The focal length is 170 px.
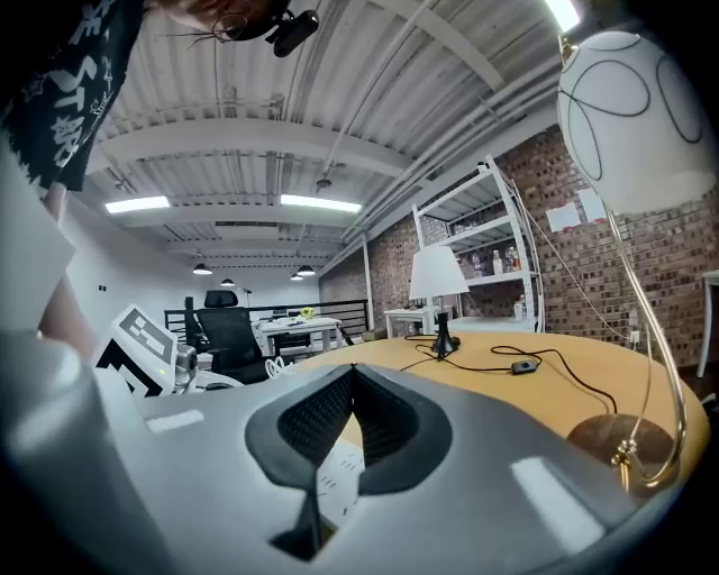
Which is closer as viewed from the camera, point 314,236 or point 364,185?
point 364,185

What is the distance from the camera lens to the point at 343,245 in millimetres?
4587

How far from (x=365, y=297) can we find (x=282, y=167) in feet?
9.26

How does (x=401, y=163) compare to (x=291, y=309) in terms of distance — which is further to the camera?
(x=291, y=309)

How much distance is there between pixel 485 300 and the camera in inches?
60.08

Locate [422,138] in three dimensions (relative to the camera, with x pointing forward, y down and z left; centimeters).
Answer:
(159.4, -174.5, -77.4)

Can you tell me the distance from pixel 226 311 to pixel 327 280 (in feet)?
13.22

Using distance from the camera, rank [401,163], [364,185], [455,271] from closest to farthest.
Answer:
[455,271], [401,163], [364,185]

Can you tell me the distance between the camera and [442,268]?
495 millimetres

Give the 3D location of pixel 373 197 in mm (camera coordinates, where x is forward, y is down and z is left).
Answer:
(2815, -1541, -266)

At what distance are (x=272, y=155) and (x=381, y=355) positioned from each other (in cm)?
239.0

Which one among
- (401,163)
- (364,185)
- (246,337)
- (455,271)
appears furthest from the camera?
(364,185)

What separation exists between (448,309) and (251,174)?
314.1 cm

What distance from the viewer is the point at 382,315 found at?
320.8cm

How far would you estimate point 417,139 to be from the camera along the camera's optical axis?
161.8cm

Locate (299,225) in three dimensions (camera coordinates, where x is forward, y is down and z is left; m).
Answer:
(3.302, -1.212, 1.228)

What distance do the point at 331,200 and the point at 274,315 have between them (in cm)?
182.7

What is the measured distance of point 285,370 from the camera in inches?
14.93

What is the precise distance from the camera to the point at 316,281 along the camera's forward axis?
16.201 feet

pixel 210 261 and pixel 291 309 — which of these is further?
pixel 210 261

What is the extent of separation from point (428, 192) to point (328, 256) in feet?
11.25

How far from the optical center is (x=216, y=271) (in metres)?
3.79

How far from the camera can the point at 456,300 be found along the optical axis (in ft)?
5.96
